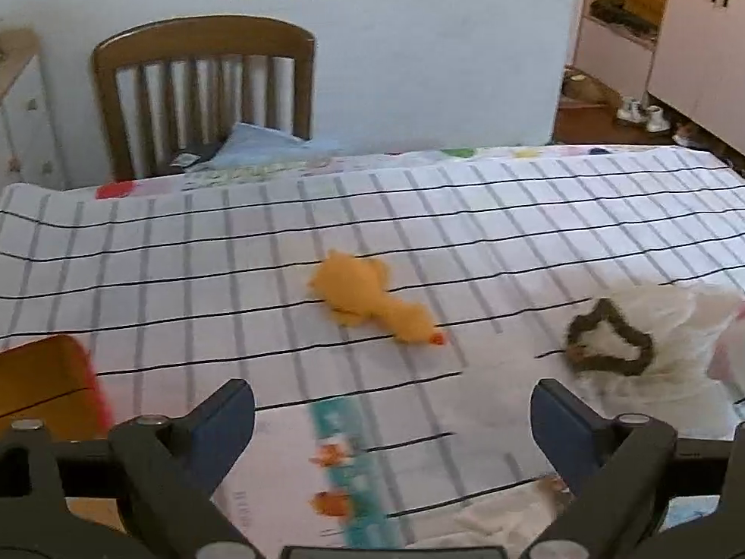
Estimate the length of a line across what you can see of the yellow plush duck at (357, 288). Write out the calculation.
Physical size: about 9.4 cm
Opposite edges: (326, 255), (408, 343)
Apparent size = sqrt((408 - 326)^2 + (343 - 255)^2) = 120 px
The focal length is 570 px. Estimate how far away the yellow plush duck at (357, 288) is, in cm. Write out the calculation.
Distance = focal length * physical size / apparent size = 570 * 9.4 / 120 = 44.6 cm
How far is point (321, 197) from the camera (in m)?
0.57
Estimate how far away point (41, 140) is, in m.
0.96
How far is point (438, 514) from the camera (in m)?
0.31
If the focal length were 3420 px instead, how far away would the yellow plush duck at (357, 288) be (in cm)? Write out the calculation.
Distance = focal length * physical size / apparent size = 3420 * 9.4 / 120 = 267.9 cm
